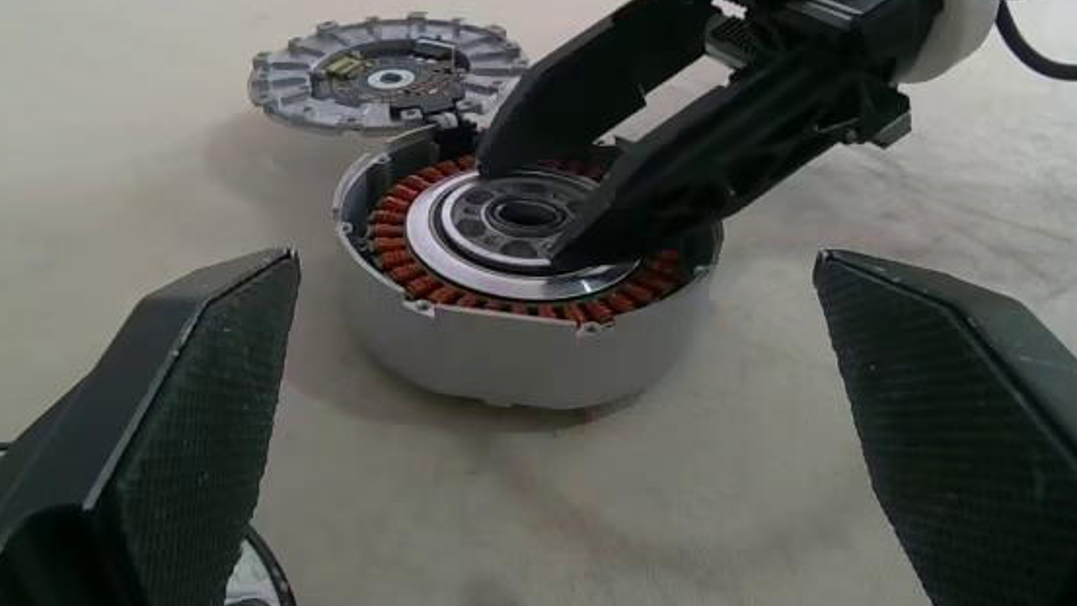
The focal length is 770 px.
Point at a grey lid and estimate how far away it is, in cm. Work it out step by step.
Pixel: (376, 75)
Edge pixels: (250, 90), (525, 59)
Span in the image = sqrt((525 - 250)^2 + (90 - 59)^2) = 277 px
Actual span: about 9.7 cm
Distance from the camera = focal length * actual span / span in the image = 770 * 9.7 / 277 = 27.0 cm
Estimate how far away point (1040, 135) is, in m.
0.322
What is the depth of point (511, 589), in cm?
13.9
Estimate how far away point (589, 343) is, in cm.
16.1
